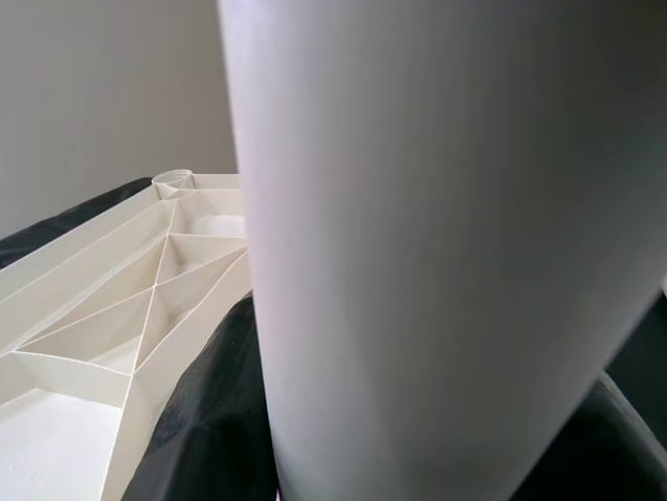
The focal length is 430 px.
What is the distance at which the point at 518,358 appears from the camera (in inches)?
2.15

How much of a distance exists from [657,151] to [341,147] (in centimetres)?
3.3

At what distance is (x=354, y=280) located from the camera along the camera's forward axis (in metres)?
0.051

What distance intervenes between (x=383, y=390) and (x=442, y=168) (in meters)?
0.031

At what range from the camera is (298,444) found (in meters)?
0.058

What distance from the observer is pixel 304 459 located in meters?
0.059

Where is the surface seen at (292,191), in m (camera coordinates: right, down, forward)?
(-0.005, -0.007, 0.050)

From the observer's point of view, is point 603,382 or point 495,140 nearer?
point 495,140

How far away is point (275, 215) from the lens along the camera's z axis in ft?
0.175

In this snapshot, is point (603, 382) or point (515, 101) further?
point (603, 382)

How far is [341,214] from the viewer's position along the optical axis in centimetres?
4.8

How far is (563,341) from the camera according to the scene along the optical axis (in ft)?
0.179

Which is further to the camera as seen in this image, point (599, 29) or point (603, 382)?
point (603, 382)

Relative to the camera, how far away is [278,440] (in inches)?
2.40

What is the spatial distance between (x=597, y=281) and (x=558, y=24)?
3.0 centimetres

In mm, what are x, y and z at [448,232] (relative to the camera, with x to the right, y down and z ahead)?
(13, -2, 46)

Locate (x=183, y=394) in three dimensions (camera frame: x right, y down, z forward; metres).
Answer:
(-0.022, 0.021, 0.061)

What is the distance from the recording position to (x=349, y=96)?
43 millimetres

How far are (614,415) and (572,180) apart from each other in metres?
0.039
